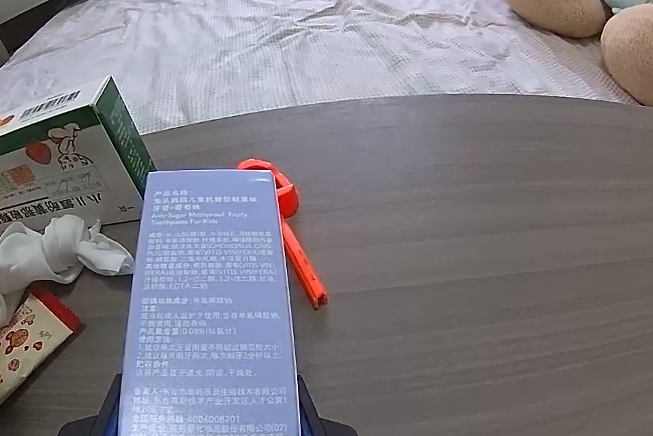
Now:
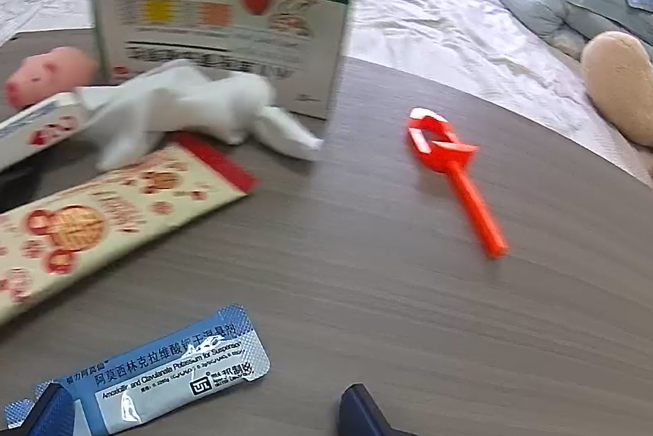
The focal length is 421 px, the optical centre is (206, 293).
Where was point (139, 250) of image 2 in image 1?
[7, 401]
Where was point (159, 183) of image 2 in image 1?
[14, 341]
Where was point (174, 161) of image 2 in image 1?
[27, 315]
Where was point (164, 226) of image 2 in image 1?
[18, 379]
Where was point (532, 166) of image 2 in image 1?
[390, 159]
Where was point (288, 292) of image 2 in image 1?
hidden
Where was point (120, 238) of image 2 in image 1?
out of view
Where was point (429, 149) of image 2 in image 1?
hidden
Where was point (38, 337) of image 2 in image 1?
out of view
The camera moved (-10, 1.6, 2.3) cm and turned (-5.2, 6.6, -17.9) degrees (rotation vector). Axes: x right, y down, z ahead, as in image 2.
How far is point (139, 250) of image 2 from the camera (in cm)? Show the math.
In image 1: (7, 401)
Lens distortion: too large to triangulate
Depth by eye ≈ 15.5 cm
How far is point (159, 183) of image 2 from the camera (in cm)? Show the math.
In image 1: (14, 341)
Lens distortion: too large to triangulate
Depth by eye ≈ 16.1 cm
